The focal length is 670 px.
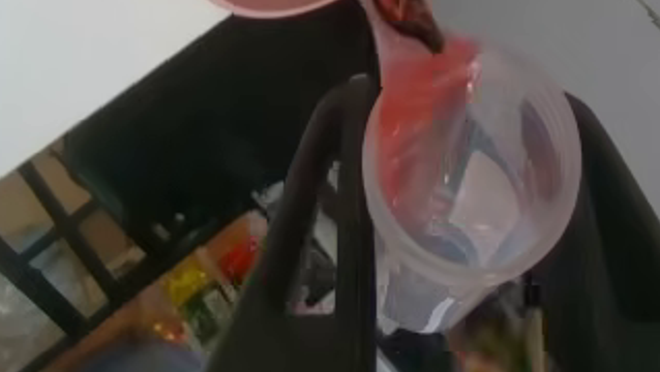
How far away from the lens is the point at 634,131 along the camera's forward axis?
44.4 cm

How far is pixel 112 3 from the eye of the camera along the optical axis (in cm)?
30.0

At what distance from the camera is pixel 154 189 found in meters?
0.81

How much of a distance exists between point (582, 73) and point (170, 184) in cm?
52.4

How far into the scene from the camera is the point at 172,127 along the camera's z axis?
0.83 meters

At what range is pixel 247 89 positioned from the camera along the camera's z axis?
33.32 inches

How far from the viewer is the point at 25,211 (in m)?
1.27

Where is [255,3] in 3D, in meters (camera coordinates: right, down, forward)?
(-0.024, -0.061, 0.224)

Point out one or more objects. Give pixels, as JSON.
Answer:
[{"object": "red tube", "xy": [414, 120]}]

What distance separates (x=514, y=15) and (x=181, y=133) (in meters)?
0.48

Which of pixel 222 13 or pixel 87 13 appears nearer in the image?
pixel 87 13

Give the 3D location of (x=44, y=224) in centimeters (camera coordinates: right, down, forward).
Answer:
(-51.2, 6.6, 127.5)

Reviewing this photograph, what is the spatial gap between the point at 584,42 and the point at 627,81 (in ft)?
0.13

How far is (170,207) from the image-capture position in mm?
814

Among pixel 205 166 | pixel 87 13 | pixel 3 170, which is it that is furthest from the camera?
pixel 205 166

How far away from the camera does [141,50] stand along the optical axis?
346mm

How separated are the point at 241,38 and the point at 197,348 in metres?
0.38
